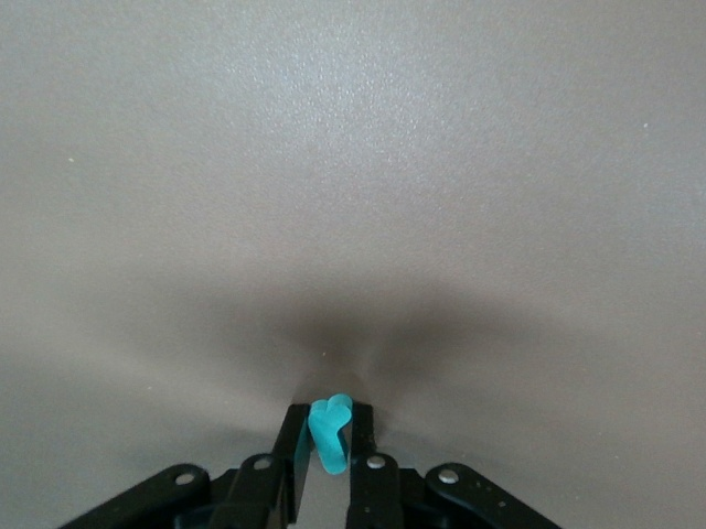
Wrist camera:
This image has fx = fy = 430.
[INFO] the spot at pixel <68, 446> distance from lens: 6.1in
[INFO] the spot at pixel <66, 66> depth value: 5.4in
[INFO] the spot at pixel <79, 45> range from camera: 5.4in
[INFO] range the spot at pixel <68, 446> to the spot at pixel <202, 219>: 3.9in
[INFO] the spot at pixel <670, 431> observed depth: 6.1in
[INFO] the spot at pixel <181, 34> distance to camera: 5.3in
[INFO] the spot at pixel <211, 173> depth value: 5.6in
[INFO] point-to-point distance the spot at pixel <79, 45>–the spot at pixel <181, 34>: 1.3in
